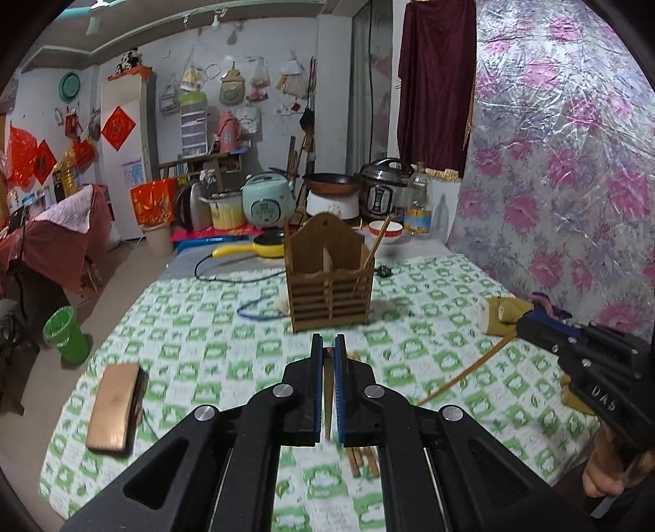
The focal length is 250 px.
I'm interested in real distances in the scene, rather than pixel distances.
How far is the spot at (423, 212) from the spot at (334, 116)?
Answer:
1694 millimetres.
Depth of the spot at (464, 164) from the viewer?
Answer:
709 millimetres.
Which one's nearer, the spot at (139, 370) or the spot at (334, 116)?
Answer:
The spot at (139, 370).
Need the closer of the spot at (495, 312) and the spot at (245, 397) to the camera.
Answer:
The spot at (245, 397).
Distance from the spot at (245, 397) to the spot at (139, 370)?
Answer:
195 millimetres.
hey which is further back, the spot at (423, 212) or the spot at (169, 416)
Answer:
The spot at (423, 212).
